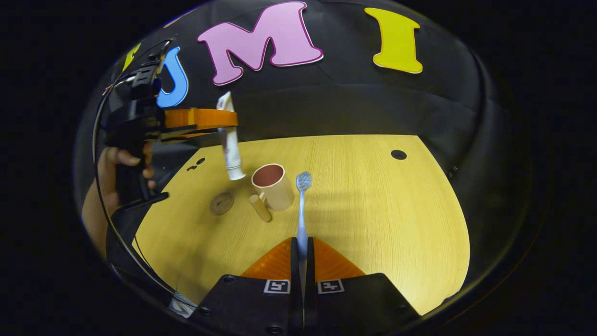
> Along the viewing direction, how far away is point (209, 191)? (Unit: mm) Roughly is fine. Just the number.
481
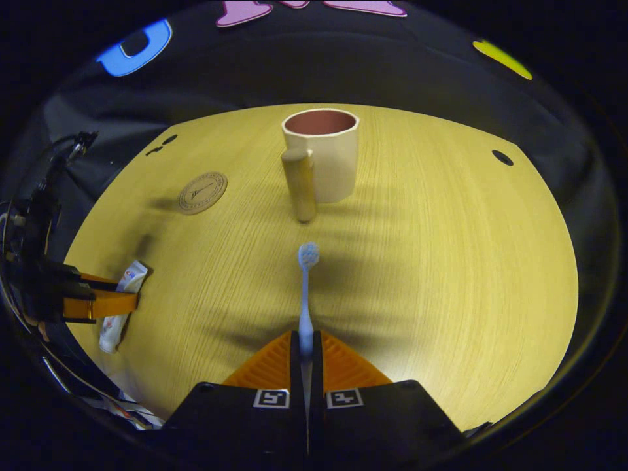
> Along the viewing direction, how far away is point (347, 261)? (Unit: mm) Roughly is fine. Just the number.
202
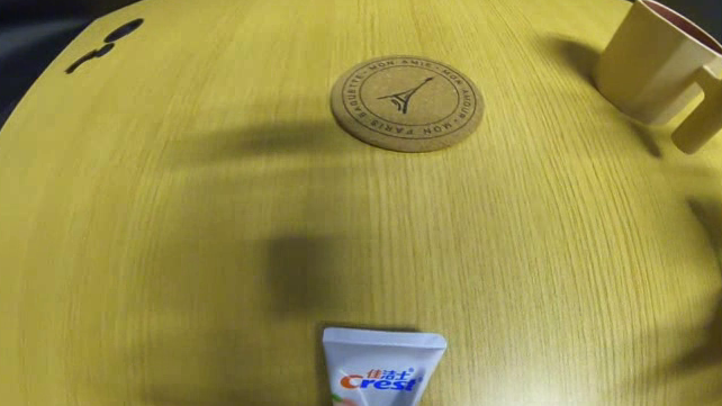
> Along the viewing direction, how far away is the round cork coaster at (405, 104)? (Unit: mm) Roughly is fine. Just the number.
208
